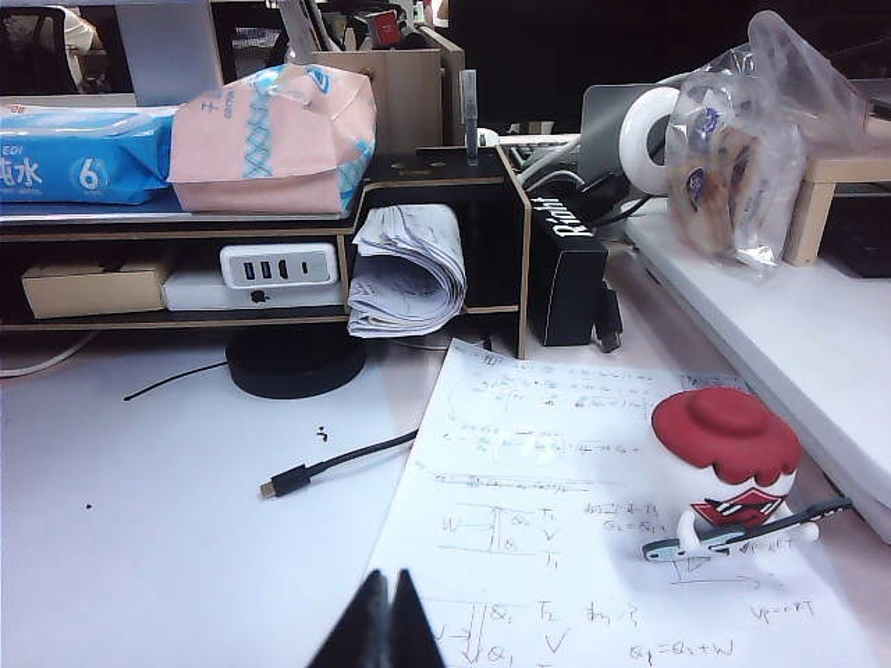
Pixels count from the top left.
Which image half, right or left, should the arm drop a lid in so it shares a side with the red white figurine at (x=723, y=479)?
right

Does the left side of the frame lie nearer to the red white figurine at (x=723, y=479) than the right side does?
no

